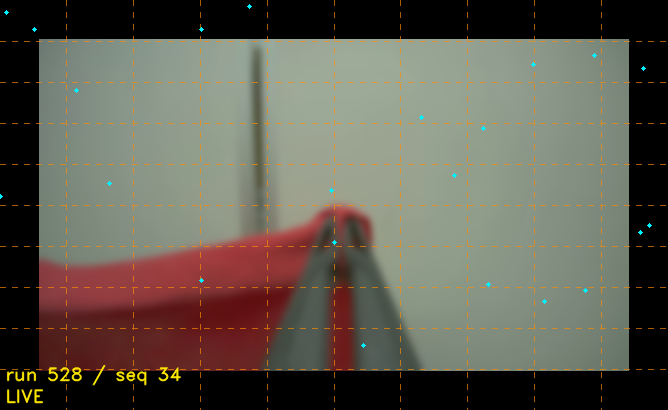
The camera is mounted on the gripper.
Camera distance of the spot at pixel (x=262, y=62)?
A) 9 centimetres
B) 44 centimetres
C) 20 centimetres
B
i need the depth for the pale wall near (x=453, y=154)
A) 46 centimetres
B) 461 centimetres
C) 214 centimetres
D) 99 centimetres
A
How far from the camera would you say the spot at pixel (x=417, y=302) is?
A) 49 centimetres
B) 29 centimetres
A
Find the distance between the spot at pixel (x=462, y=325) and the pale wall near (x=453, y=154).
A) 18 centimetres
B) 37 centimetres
B
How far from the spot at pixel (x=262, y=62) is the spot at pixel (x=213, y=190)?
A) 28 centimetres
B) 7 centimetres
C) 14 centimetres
A
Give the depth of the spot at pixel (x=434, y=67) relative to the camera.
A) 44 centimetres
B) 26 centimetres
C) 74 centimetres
A
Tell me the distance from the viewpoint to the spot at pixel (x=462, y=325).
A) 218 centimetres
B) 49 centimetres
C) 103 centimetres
B
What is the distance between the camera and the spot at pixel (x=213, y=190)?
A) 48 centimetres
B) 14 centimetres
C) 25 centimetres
A
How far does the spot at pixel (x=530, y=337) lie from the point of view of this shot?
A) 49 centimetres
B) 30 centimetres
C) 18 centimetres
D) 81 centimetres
A
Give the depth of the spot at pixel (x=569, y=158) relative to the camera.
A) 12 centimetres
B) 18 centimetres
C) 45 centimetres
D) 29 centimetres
C
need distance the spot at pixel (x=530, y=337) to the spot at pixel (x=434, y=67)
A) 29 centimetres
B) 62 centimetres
B
